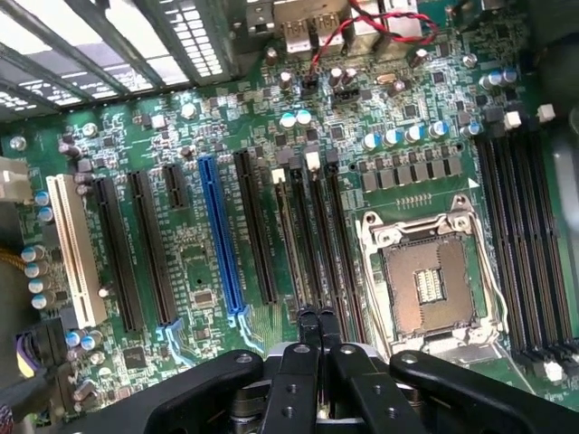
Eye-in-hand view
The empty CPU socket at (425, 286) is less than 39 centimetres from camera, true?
Yep.
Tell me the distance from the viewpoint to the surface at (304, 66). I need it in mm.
Estimated at 208 millimetres.
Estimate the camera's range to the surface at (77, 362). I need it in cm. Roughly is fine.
Close to 21 centimetres.
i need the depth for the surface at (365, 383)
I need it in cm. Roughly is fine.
Maybe 9 centimetres.
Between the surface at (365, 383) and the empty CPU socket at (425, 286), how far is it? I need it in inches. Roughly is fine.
Roughly 6 inches in a straight line.
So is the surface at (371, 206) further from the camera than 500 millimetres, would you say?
Nope.
